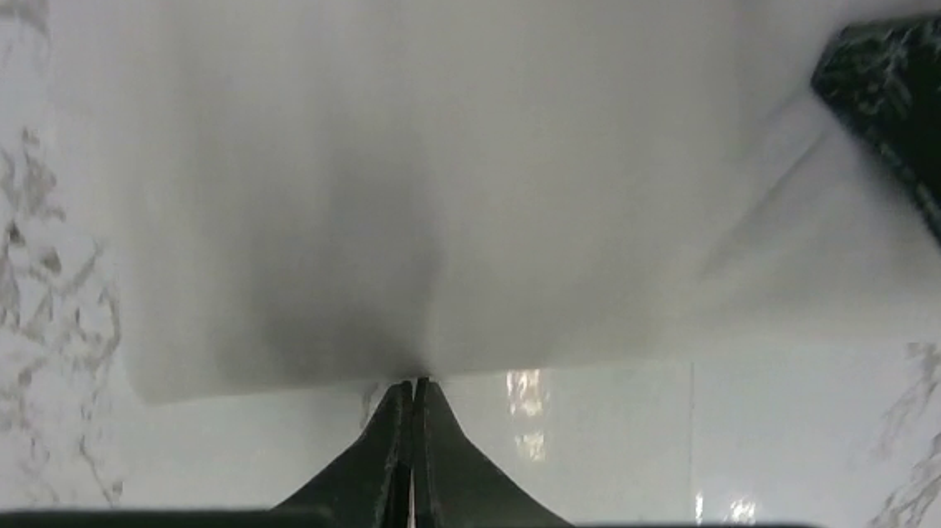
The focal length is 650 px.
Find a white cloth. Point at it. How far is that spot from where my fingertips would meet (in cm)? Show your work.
Where the fingertips would meet: at (413, 399), depth ~ 14.9 cm
White cloth: at (368, 146), depth ~ 13.4 cm
Forward = object depth - fingertip depth = 13.4 - 14.9 = -1.5 cm
Right of the fingertips ~ -0.9 cm
Down from the fingertips ~ -5.4 cm
Total distance = sqrt(forward**2 + right**2 + down**2) = sqrt((-1.5)**2 + (-0.9)**2 + (-5.4)**2) = 5.7 cm
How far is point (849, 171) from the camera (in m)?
0.144
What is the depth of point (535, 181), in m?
0.140
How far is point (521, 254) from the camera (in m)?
0.145
